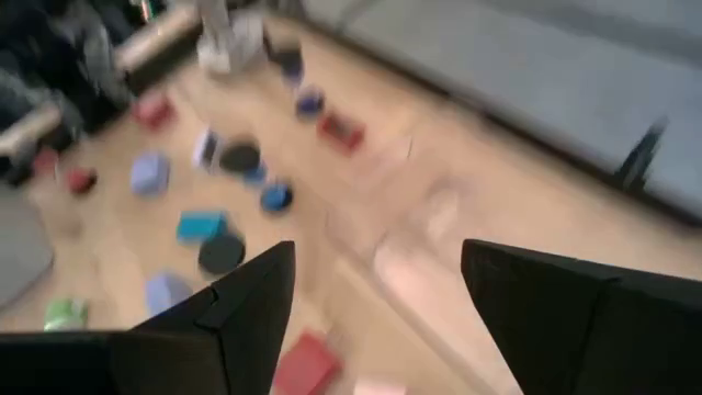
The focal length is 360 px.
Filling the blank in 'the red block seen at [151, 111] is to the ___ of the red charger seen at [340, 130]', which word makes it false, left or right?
Right
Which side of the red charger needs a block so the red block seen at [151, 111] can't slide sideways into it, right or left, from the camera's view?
Left
